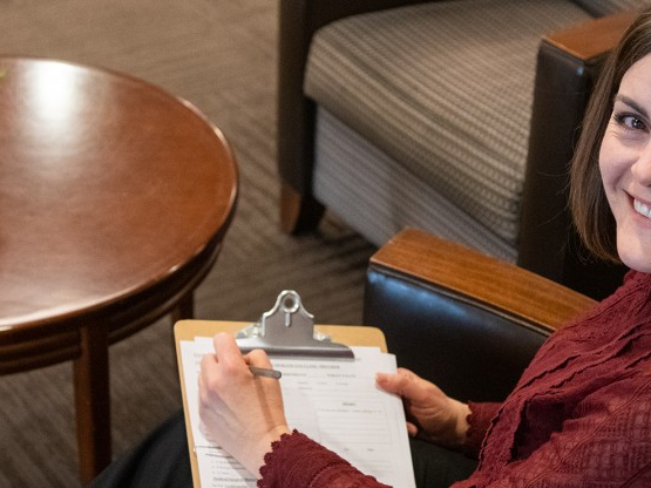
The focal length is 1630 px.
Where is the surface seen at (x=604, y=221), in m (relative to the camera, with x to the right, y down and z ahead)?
(0.25, -0.02, 1.47)

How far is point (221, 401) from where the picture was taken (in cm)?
145

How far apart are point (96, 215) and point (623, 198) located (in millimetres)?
887

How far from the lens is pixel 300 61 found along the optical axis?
2658 millimetres

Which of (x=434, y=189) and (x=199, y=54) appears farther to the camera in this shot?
(x=199, y=54)

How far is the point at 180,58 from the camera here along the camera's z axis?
3.51m

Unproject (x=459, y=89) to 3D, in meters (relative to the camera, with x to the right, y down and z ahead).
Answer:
(0.20, -0.23, 2.42)

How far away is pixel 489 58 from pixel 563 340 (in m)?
1.15

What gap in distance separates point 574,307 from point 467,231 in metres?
0.78

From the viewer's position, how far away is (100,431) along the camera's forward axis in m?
2.01

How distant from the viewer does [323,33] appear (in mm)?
2613

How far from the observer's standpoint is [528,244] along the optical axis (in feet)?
7.41

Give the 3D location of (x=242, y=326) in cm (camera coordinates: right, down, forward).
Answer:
(-8, 8, 160)

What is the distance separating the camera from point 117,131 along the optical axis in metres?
2.20

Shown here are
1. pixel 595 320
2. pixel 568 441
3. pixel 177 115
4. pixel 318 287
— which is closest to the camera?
pixel 568 441

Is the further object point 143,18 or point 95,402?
point 143,18

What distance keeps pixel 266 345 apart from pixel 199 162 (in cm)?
63

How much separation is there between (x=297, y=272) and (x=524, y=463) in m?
1.58

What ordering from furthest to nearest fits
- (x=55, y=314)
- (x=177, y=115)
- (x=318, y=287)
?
(x=318, y=287)
(x=177, y=115)
(x=55, y=314)

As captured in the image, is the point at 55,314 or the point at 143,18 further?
the point at 143,18

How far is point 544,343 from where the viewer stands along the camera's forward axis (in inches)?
61.0

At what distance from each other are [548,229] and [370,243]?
0.75 m

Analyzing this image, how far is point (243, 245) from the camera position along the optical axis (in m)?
2.87
